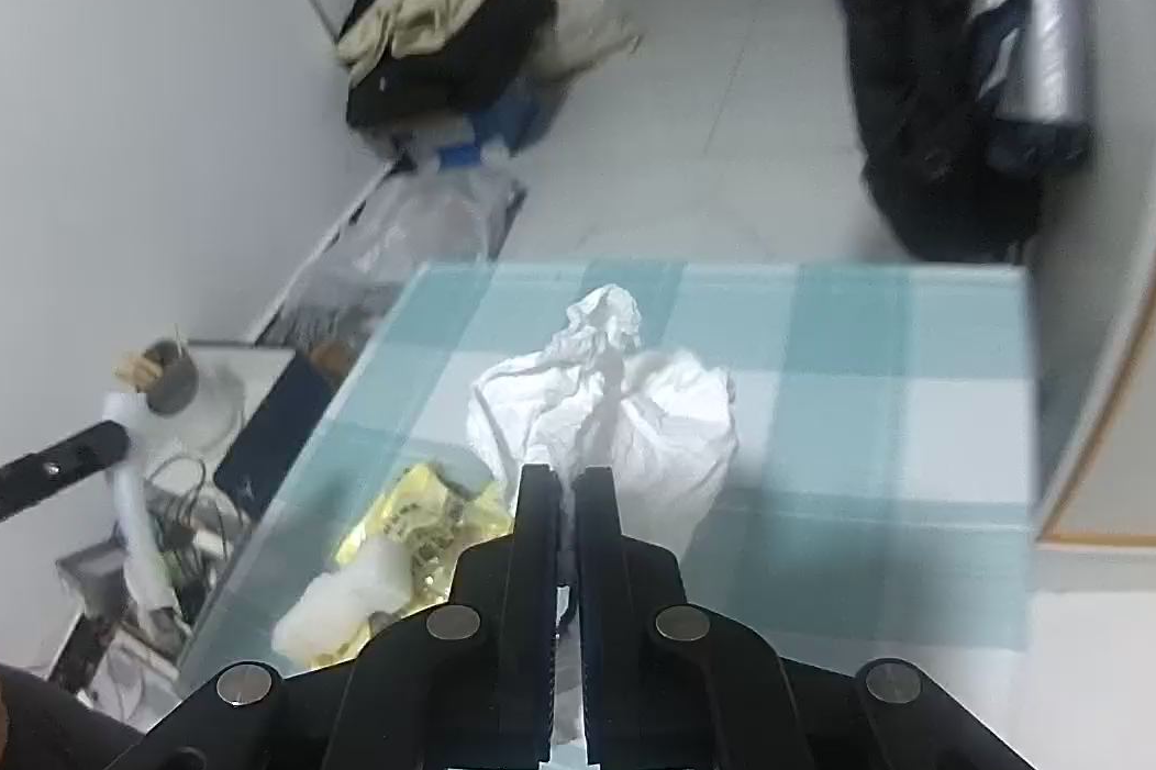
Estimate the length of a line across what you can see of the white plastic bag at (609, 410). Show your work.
Real span ~ 5.8 cm
Edge pixels: (483, 374), (735, 446)
Span in pixels = sqrt((735 - 483)**2 + (446 - 374)**2) = 262 px
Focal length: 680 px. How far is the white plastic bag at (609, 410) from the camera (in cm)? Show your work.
Distance from the camera = focal length * real span / span in pixels = 680 * 5.8 / 262 = 15.1 cm
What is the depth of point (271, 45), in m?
1.180
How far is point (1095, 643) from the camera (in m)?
0.461
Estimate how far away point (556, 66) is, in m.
1.608
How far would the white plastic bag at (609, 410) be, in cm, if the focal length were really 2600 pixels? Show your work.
Distance from the camera = focal length * real span / span in pixels = 2600 * 5.8 / 262 = 57.6 cm
